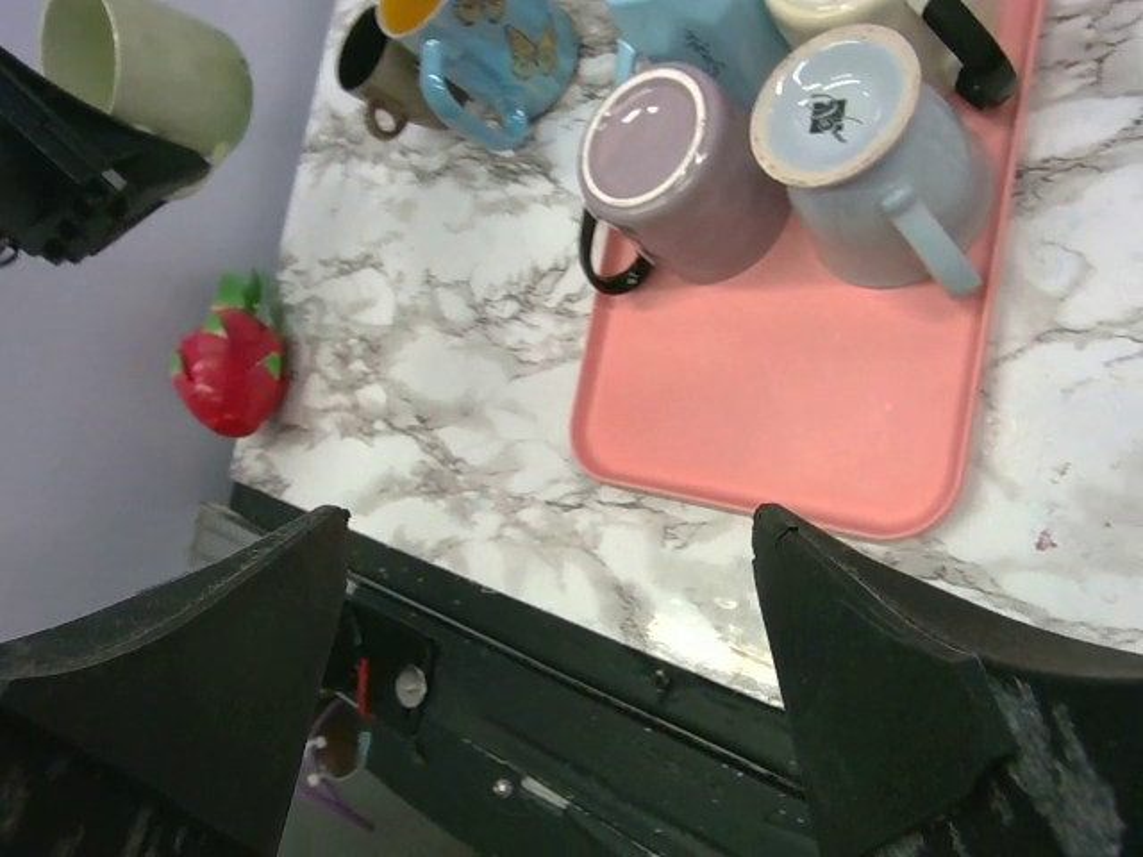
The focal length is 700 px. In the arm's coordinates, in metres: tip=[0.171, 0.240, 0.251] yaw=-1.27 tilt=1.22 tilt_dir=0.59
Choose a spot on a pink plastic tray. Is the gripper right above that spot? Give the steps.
Pink plastic tray: pixel (788, 384)
Spot straight below the gripper: (871, 565)
Offset right in the picture ≈ -0.030 m
Offset up in the picture ≈ 0.094 m
Picture right, in the arm's axes = (cos(yaw), sin(yaw)) = (cos(-1.27), sin(-1.27)) = (0.296, -0.955)
Picture up, in the arm's axes = (-sin(yaw), cos(yaw)) = (0.955, 0.296)
Move = offset right · picture right + offset up · picture up = -0.030 · (0.296, -0.955) + 0.094 · (0.955, 0.296) = (0.081, 0.056) m
New position = tip + move = (0.171, 0.240) + (0.081, 0.056) = (0.252, 0.296) m
Distance to move = √(0.081² + 0.056²) = 0.098 m
Lined up (within 0.02 m)? 0.098 ≥ 0.02, so no
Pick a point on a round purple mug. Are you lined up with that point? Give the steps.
Round purple mug: pixel (668, 168)
Spot straight below the gripper: (871, 565)
Offset right in the picture ≈ -0.045 m
Offset up in the picture ≈ 0.180 m
Picture right, in the arm's axes = (cos(yaw), sin(yaw)) = (cos(-1.27), sin(-1.27)) = (0.296, -0.955)
Picture up, in the arm's axes = (-sin(yaw), cos(yaw)) = (0.955, 0.296)
Move = offset right · picture right + offset up · picture up = -0.045 · (0.296, -0.955) + 0.180 · (0.955, 0.296) = (0.159, 0.096) m
New position = tip + move = (0.171, 0.240) + (0.159, 0.096) = (0.330, 0.336) m
Distance to move = √(0.159² + 0.096²) = 0.186 m
Lined up (within 0.02 m)? 0.186 ≥ 0.02, so no
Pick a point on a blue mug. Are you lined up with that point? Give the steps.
Blue mug: pixel (509, 52)
Spot straight below the gripper: (871, 565)
Offset right in the picture ≈ -0.168 m
Offset up in the picture ≈ 0.332 m
Picture right, in the arm's axes = (cos(yaw), sin(yaw)) = (cos(-1.27), sin(-1.27)) = (0.296, -0.955)
Picture up, in the arm's axes = (-sin(yaw), cos(yaw)) = (0.955, 0.296)
Move = offset right · picture right + offset up · picture up = -0.168 · (0.296, -0.955) + 0.332 · (0.955, 0.296) = (0.267, 0.259) m
New position = tip + move = (0.171, 0.240) + (0.267, 0.259) = (0.438, 0.499) m
Distance to move = √(0.267² + 0.259²) = 0.372 m
Lined up (within 0.02 m)? 0.372 ≥ 0.02, so no
